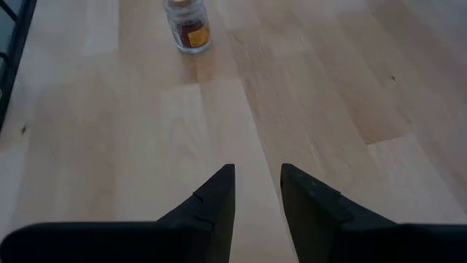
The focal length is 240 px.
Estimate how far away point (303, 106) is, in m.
0.224
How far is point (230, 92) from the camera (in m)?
0.237
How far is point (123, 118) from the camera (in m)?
0.231
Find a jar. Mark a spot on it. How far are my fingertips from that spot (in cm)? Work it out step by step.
Where the fingertips would meet: pixel (258, 172), depth ≈ 10.9 cm
Jar: pixel (187, 15), depth ≈ 22.8 cm
Forward = object depth - fingertip depth = 22.8 - 10.9 = 11.9 cm
Right of the fingertips ≈ -5.7 cm
Down from the fingertips ≈ -13.1 cm
Total distance = √(forward² + right² + down²) = √(11.9² + (-5.7)² + (-13.1)²) = 18.6 cm
